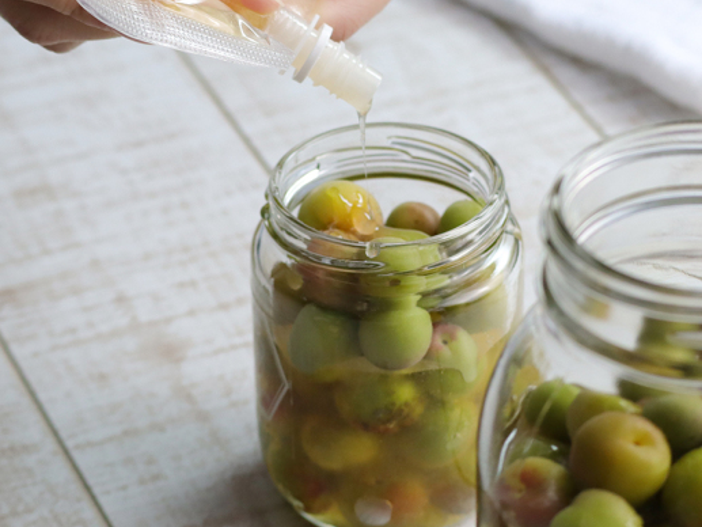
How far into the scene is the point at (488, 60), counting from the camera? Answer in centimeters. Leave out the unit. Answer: 83.0
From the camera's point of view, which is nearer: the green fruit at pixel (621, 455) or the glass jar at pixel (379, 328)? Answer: green fruit
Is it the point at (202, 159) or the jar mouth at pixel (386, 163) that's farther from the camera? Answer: point at (202, 159)
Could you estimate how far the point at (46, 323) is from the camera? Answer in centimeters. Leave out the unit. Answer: 64.8
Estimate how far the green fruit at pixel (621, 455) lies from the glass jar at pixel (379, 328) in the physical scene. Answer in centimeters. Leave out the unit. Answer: 11.2
